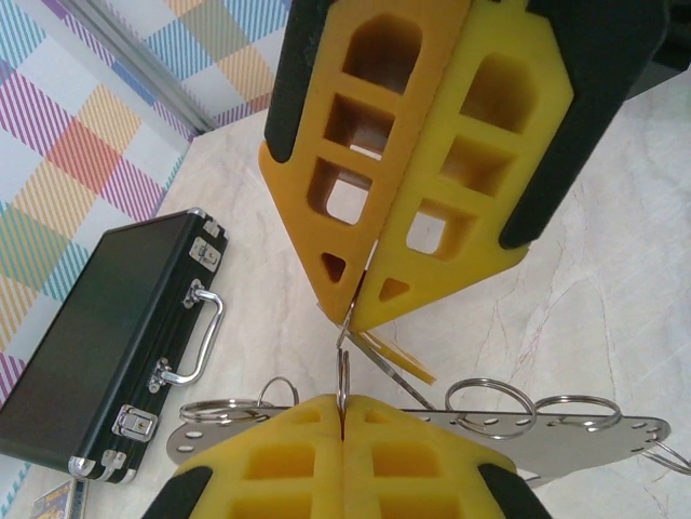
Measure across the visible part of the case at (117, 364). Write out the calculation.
Actual size ≈ 29.3 cm
Edge pixels: (56, 469), (206, 213)
Size in the image = √((206 − 56)² + (469 − 213)²) = 297 px
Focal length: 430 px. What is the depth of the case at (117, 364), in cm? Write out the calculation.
Distance from the camera = focal length × actual size / size in the image = 430 × 29.3 / 297 = 42.4 cm
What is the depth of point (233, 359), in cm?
43.1
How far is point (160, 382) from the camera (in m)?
0.430
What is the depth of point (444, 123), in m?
0.067
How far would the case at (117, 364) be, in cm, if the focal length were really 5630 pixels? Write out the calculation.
Distance from the camera = focal length × actual size / size in the image = 5630 × 29.3 / 297 = 555.4 cm
